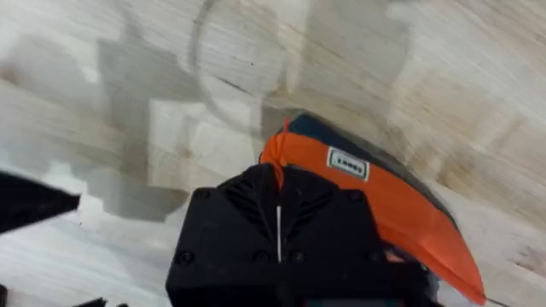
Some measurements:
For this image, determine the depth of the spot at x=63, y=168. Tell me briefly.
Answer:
Maybe 32.0 cm.
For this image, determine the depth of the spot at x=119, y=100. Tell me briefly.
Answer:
Maybe 28.4 cm.
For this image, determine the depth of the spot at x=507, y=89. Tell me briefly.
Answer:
Maybe 26.5 cm.
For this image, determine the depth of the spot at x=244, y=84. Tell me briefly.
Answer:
Maybe 27.3 cm.
